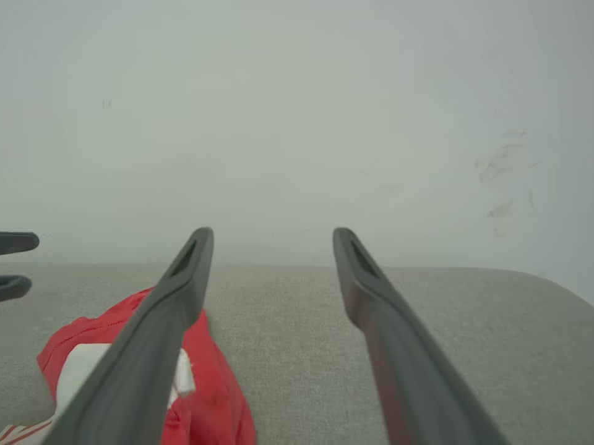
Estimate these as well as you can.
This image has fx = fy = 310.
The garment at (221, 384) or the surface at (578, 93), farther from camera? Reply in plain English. That would be the surface at (578, 93).
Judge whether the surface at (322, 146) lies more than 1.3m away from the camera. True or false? False
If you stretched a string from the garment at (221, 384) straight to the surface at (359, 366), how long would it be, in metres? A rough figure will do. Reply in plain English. Best guess: 0.13m.
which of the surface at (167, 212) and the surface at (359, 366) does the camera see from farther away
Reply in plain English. The surface at (167, 212) is further.
